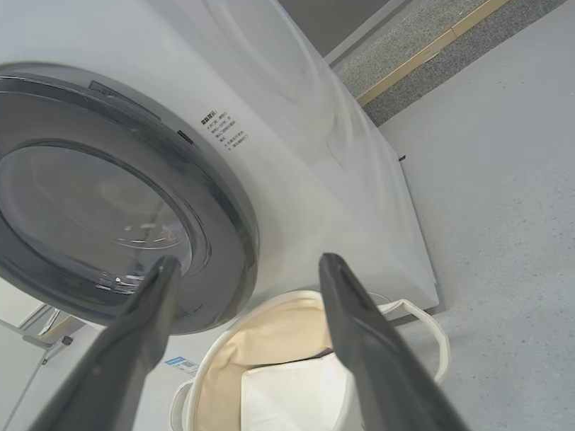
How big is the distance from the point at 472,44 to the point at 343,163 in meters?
0.655

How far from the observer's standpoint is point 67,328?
6.274ft

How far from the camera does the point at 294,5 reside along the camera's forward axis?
1.089 metres

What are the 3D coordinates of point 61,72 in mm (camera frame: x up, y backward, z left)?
(151, -339, 238)

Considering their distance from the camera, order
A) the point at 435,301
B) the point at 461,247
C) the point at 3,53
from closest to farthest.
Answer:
the point at 3,53
the point at 435,301
the point at 461,247

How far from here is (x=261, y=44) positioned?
48.0 centimetres

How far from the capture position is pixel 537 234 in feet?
1.863

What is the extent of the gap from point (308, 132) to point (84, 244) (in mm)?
426

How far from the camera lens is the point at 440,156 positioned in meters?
0.817

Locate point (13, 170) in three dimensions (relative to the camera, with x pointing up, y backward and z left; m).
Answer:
(0.064, -0.445, 0.384)

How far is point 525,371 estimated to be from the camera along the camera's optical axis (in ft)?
1.523

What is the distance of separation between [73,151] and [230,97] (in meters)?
0.213

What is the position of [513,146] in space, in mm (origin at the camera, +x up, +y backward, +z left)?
(131, -702, -429)

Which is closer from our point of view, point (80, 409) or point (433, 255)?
point (80, 409)

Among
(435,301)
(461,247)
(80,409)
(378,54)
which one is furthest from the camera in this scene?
(378,54)

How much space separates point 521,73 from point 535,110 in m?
0.143

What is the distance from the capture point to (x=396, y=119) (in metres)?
1.023

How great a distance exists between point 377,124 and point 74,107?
0.869 meters

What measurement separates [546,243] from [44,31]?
70.1 centimetres

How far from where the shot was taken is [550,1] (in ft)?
2.755

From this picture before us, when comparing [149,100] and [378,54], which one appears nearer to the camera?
[149,100]

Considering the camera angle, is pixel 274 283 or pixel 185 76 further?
pixel 274 283

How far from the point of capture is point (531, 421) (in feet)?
1.401
